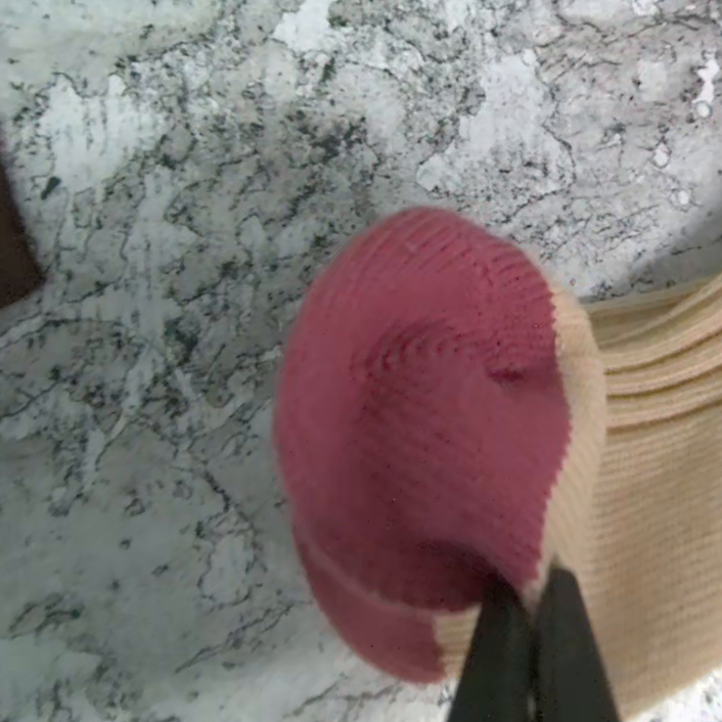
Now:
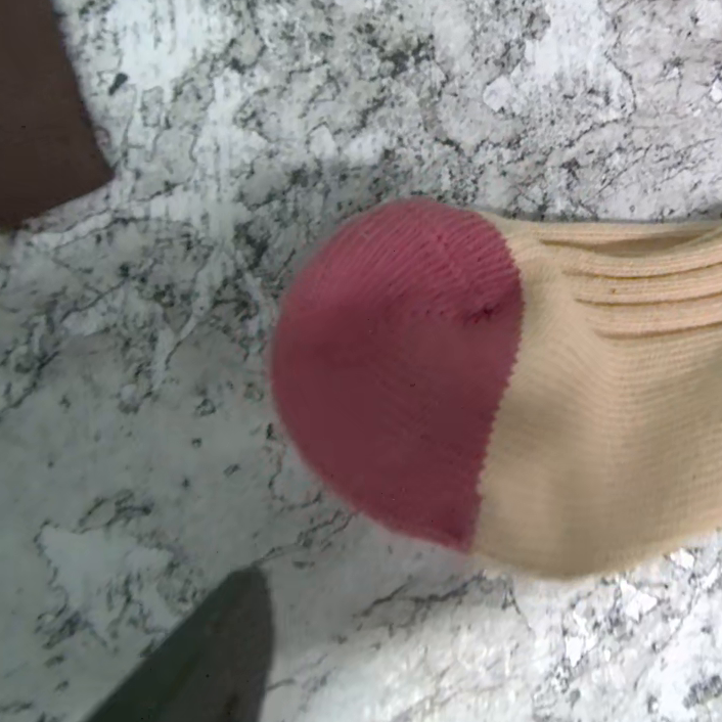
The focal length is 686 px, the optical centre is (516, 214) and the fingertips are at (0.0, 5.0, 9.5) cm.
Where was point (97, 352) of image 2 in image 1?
[29, 456]
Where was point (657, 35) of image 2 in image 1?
[597, 101]
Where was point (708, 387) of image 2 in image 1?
[684, 492]
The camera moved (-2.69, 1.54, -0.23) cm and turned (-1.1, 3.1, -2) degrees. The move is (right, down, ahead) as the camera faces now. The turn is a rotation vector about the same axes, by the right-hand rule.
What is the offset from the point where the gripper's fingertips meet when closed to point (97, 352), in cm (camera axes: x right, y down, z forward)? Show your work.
In image 1: (29, 456)
Lens distortion: small
Corrected for the turn = (29, 456) rotated by (1.1, -3.1, 2) degrees = (-34, 433)
Shift in x = -34 − 97 = -131 px
Pixels from centre = -34 − 516 = -550 px
Depth = (focal length × move right − pixels from centre × move ahead) / shift = (686 × (-2.69) − (-550) × (-0.23)) / (-131) = (-1845.34 − 126.5) / (-131) = -1971.84 / (-131) = 15.1 cm
Right of the camera ≈ -9.3 cm
Down from the camera ≈ 2.8 cm
Offset = (right, down, depth) − fingertips = (-9.3, 2.8, 15.1) − (0.0, 5.0, 9.5) = (-9.3, -2.2, 5.6) cm
Is that point where the fingertips would close? no
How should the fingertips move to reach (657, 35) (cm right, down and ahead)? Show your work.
In image 1: (597, 101)
Lens distortion: small
Corrected for the turn = (597, 101) rotated by (1.1, -3.1, 2) degrees = (564, 90)
Shift in x = 564 − 657 = -93 px
Pixels from centre = 564 − 516 = 48 px
Depth = (focal length × move right − pixels from centre × move ahead) / shift = (686 × (-2.69) − 48 × (-0.23)) / (-93) = (-1845.34 − (-11.04)) / (-93) = -1834.3 / (-93) = 19.7 cm
Right of the camera ≈ 4.1 cm
Down from the camera ≈ -4.9 cm
Offset = (right, down, depth) − fingertips = (4.1, -4.9, 19.7) − (0.0, 5.0, 9.5) = (4.1, -9.9, 10.2) cm
Is that point where the fingertips would close? no
